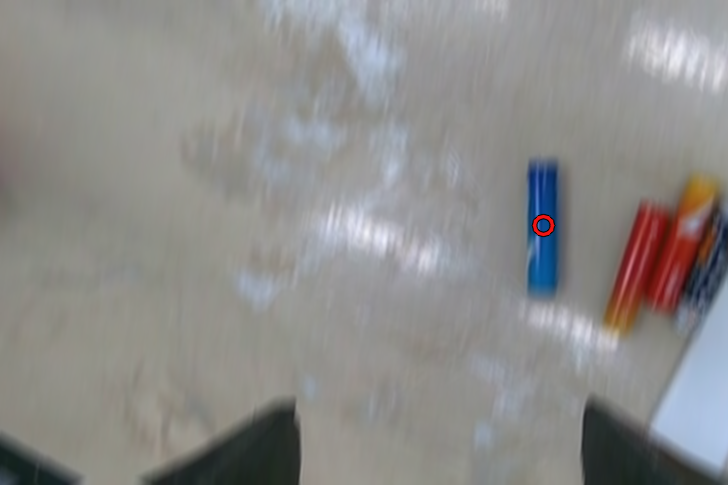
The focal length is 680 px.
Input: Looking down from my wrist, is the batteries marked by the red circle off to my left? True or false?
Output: False
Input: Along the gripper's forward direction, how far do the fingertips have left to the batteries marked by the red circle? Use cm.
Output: 9.1
